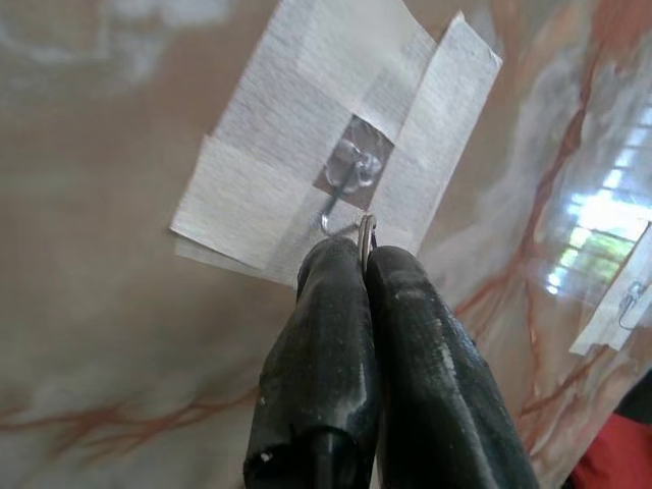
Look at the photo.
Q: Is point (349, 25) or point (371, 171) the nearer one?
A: It looks like point (349, 25) is nearer.
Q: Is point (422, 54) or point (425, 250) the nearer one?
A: It looks like point (422, 54) is nearer.
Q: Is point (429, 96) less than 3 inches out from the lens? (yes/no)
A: no
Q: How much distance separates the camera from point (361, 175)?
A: 5.1 inches.
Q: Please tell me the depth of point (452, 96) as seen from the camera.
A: 5.4 inches, roughly.
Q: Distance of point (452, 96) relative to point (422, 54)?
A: approx 0.8 inches
